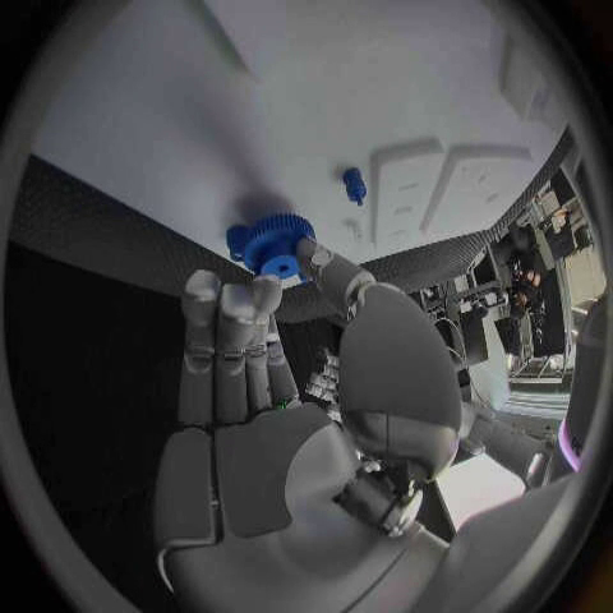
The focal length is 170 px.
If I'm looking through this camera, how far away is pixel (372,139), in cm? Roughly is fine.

8 cm

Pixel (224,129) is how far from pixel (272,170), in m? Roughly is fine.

0.04 m

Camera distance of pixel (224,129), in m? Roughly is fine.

0.06 m

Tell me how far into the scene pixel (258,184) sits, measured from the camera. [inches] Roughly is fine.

4 in

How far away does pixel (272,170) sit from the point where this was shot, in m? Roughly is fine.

0.10 m

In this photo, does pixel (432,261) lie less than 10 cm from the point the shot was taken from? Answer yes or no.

No

